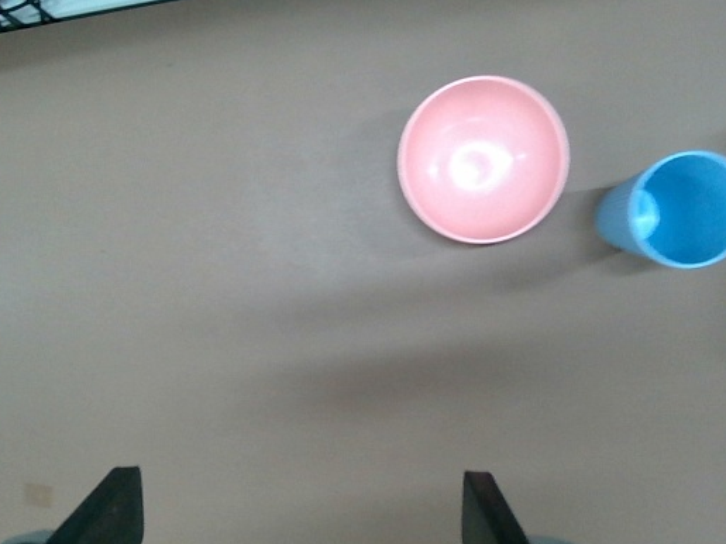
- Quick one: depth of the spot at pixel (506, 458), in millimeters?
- The depth is 519 mm.
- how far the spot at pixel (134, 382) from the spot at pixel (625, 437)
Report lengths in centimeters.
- It's about 47.5 cm.
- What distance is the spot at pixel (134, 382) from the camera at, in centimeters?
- Looks like 52.9 cm.
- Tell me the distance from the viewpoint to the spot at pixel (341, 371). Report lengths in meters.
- The camera is 0.521 m from the spot at pixel (341, 371).
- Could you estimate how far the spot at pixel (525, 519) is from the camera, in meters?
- Depth: 0.521 m.
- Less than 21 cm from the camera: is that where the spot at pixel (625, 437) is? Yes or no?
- no
